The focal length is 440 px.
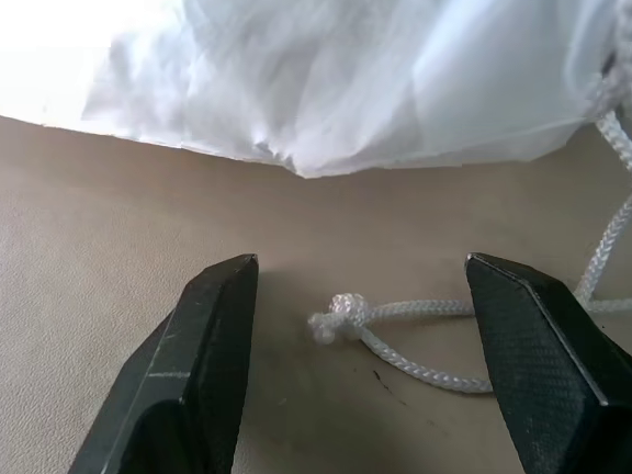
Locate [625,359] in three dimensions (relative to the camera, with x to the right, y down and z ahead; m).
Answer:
(0.045, 0.018, 0.061)

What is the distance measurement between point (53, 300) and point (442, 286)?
0.302ft

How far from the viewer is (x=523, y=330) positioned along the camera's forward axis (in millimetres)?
74

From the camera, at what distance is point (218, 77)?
8.5 centimetres

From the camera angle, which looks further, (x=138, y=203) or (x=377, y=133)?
(x=138, y=203)

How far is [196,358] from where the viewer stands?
0.205 feet

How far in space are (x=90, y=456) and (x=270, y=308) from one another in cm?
5.1

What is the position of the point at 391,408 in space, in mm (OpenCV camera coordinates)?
(16, 37, 92)

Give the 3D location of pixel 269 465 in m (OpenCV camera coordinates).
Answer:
(-0.009, 0.045, 0.083)

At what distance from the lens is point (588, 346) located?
63 millimetres

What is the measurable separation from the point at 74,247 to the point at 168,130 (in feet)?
0.132

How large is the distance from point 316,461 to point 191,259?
0.054 meters

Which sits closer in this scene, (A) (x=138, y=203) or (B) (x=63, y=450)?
(B) (x=63, y=450)

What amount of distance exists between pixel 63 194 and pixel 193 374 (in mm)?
80

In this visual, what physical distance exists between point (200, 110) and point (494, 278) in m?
0.068

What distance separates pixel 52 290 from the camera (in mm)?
101

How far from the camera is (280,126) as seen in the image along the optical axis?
8.7 cm

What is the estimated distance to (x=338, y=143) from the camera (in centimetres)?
8.4

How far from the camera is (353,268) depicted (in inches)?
4.25

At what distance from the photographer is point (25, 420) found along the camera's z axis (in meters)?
0.086
